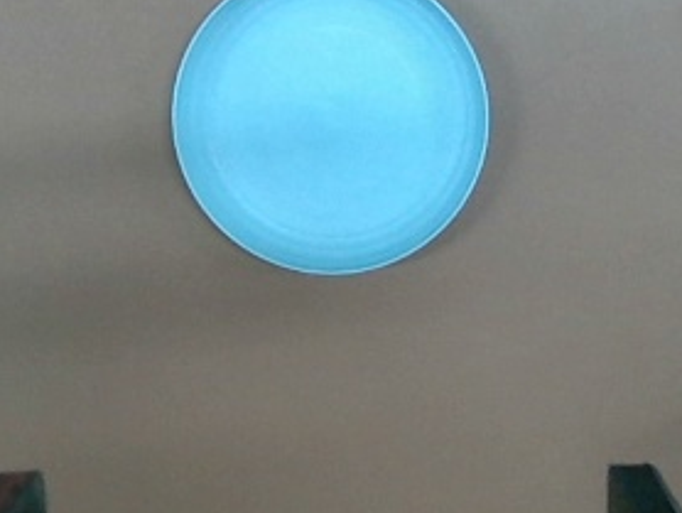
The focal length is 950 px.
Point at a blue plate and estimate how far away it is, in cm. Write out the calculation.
Location: (329, 87)
Edges: (172, 117), (486, 117)
Apparent size = 486 - 172 = 314 px
True size ≈ 20.3 cm
Distance = focal length · true size / apparent size = 950 · 20.3 / 314 = 61.4 cm
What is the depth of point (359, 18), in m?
0.611
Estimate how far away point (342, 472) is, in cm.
65.8
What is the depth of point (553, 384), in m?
0.645
